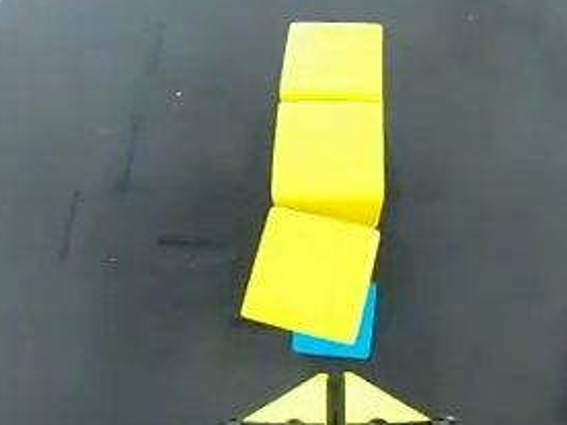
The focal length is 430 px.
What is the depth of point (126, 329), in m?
0.192
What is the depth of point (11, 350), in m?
0.188
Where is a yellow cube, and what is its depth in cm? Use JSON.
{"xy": [311, 272], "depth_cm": 10.9}
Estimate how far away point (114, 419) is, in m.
0.178
